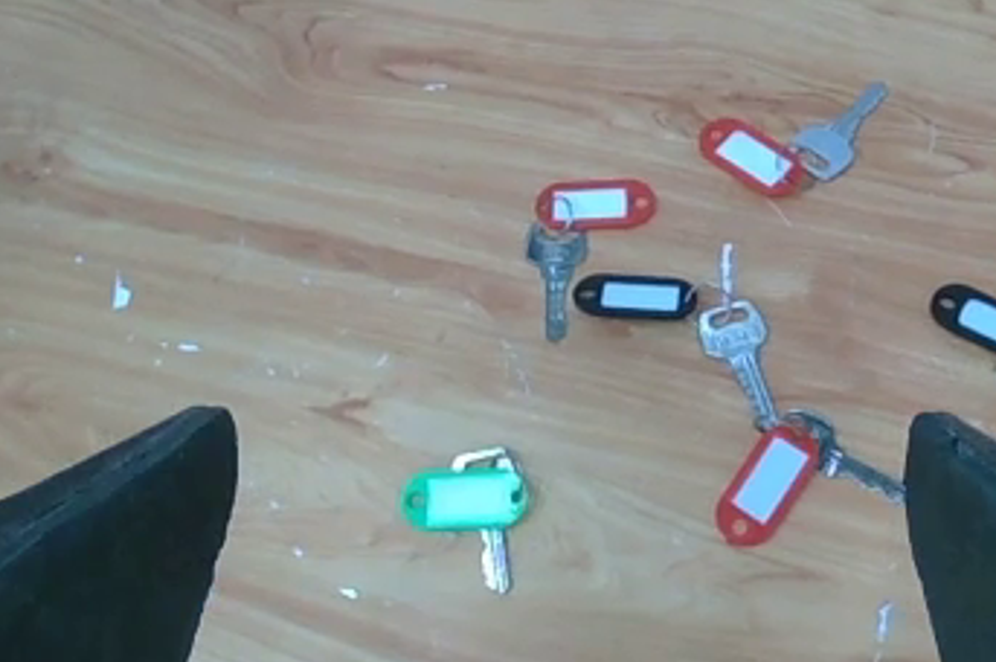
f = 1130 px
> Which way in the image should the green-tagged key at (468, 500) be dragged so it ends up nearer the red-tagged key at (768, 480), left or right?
right
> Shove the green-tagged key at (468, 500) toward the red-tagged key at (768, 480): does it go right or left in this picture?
right
